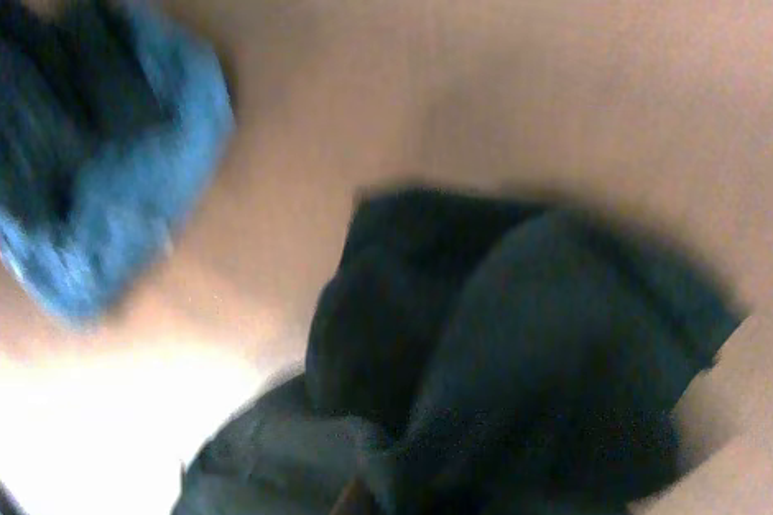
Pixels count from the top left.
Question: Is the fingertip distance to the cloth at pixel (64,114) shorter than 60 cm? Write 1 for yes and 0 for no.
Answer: 1

